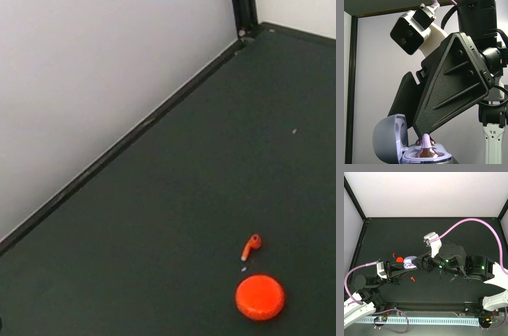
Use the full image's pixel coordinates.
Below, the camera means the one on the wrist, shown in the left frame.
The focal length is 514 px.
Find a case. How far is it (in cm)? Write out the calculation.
Position in the image: (260, 297)
Edge pixels: (234, 297), (284, 297)
Apparent span = 284 - 234 = 50 px
Actual span: about 5.0 cm
Distance from the camera = focal length * actual span / apparent span = 514 * 5.0 / 50 = 51.4 cm
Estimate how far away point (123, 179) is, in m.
0.75
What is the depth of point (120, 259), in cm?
65.1
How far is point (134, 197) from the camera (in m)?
0.72
